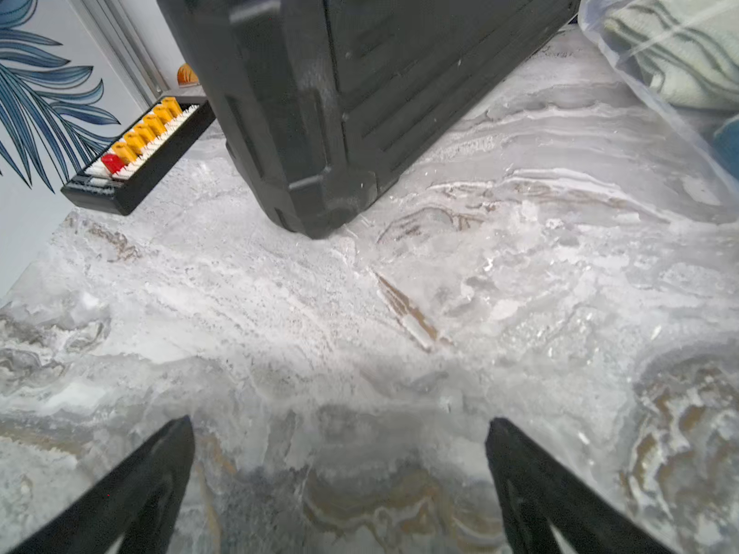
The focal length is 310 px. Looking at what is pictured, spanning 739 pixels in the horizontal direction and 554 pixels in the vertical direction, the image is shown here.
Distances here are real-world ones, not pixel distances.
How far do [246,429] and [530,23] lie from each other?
31.6 cm

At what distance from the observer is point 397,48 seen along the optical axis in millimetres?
138

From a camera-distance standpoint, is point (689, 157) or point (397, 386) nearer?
point (397, 386)

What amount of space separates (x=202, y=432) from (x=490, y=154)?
23.9 cm

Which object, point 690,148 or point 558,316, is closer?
point 558,316

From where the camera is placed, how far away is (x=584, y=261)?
6.96 inches

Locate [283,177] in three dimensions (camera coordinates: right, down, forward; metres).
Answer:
(-0.041, -0.044, 0.140)

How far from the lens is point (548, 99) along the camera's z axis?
256mm

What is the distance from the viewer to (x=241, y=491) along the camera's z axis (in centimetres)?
13.0

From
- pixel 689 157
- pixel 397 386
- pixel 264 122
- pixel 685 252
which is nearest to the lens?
pixel 264 122

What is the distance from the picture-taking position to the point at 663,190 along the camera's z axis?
0.20 meters

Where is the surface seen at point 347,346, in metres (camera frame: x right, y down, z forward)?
(-0.012, 0.033, 0.160)

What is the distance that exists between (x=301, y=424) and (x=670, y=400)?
0.501 feet

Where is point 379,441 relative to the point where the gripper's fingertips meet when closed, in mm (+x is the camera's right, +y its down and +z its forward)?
(13, 20, 40)

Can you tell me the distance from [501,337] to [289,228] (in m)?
0.13

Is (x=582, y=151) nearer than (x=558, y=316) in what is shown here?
No

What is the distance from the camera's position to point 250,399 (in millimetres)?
149

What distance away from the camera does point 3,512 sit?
0.424 ft

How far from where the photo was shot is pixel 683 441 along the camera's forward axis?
132 millimetres

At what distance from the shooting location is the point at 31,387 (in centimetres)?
16.1

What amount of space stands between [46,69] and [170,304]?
310 mm

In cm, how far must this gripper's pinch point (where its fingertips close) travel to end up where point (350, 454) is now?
4.5

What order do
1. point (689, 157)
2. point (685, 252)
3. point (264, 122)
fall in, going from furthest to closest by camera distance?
point (689, 157)
point (685, 252)
point (264, 122)

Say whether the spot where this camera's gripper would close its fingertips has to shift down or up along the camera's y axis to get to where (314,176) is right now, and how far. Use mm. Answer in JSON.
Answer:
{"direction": "up", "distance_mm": 91}

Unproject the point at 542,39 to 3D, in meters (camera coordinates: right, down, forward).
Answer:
(0.147, -0.191, 0.273)

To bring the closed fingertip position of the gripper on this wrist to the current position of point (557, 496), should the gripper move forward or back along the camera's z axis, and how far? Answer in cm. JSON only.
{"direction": "back", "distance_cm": 2.4}

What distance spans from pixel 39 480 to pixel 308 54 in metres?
0.21
